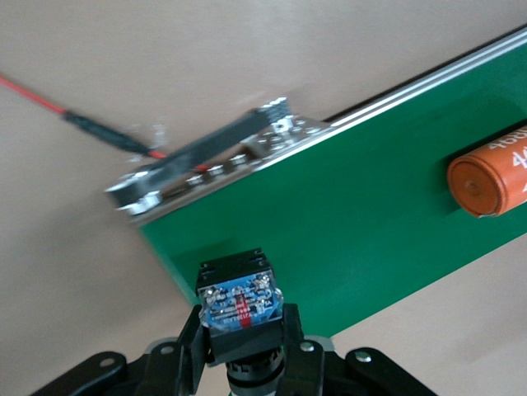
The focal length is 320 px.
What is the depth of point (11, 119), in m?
0.210
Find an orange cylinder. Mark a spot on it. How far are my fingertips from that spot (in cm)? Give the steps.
Where the fingertips would meet: pixel (246, 322), depth ≈ 16.4 cm
Orange cylinder: pixel (487, 177), depth ≈ 19.6 cm
Ahead = object depth - fingertip depth = 19.6 - 16.4 = 3.2 cm
Right of the fingertips ≈ 14.8 cm
Down from the fingertips ≈ -7.7 cm
Straight-line distance = √(ahead² + right² + down²) = √(3.2² + 14.8² + (-7.7)²) = 17.0 cm
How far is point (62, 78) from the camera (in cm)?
20.8
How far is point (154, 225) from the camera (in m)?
0.190
